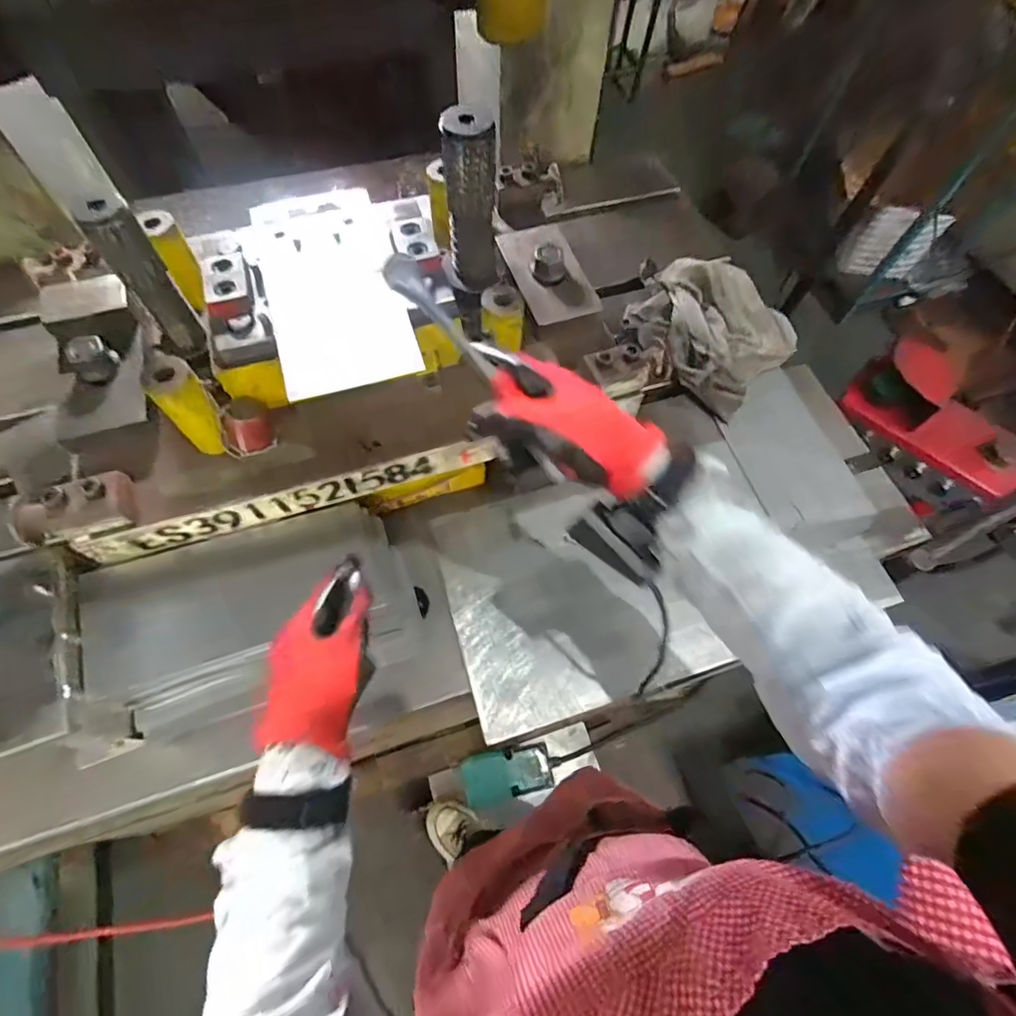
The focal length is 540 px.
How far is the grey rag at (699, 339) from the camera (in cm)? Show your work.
Opposite edges: (654, 273), (766, 372)
Physical size ~ 20.9 cm
Apparent size = sqrt((766 - 654)**2 + (372 - 273)**2) = 149 px
Distance from the camera = focal length * physical size / apparent size = 540 * 20.9 / 149 = 75.7 cm
